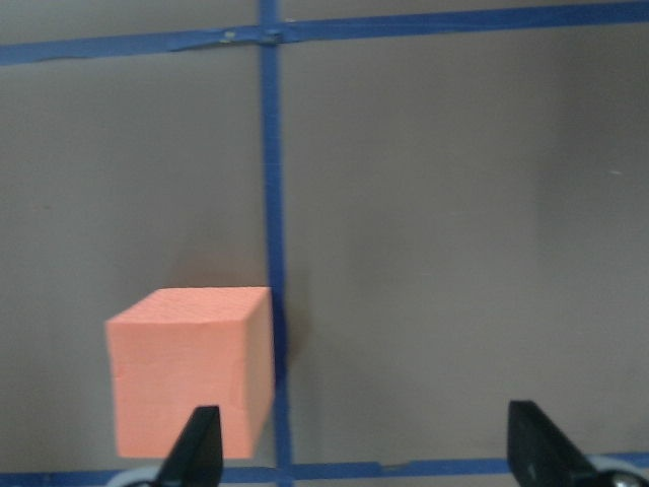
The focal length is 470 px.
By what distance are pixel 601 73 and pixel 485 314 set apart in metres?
0.15

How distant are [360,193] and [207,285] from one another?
10.7 centimetres

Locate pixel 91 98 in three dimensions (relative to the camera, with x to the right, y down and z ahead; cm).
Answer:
(-13.1, -8.1, 26.3)

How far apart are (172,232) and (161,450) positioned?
0.12m

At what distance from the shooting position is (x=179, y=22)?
0.25m

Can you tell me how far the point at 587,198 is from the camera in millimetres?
269

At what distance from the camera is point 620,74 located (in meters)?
0.26

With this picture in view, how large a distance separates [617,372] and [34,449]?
0.38 meters

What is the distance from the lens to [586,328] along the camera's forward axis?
0.924 feet

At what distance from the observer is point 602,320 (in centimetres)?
28.1

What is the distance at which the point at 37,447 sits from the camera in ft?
1.01

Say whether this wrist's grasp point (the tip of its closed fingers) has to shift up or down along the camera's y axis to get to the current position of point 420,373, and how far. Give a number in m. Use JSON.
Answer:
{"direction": "down", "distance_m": 0.023}

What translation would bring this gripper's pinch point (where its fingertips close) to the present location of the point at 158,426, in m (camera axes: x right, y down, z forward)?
(-0.092, 0.030, 0.065)

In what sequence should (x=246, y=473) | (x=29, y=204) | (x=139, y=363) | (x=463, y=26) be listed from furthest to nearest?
(x=246, y=473) > (x=29, y=204) > (x=463, y=26) > (x=139, y=363)

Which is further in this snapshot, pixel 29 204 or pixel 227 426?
pixel 29 204

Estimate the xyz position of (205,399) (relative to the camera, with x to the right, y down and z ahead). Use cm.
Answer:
(-5.7, 7.3, 22.2)

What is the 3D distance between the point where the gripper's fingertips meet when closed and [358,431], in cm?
15.2

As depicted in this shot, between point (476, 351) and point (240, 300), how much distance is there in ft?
0.48

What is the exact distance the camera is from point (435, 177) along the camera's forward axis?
269 millimetres

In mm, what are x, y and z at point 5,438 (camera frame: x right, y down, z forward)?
(-212, 129, 308)

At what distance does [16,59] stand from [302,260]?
0.19 m

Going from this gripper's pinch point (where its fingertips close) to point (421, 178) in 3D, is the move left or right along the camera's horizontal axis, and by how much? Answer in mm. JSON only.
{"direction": "right", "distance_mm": 42}

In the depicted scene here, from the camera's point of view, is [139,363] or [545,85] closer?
[139,363]

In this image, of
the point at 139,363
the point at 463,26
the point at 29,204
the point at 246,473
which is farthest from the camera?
the point at 246,473

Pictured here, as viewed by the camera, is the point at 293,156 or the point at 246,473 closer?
the point at 293,156

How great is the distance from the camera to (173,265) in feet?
0.93

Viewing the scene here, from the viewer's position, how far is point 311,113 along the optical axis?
263 millimetres
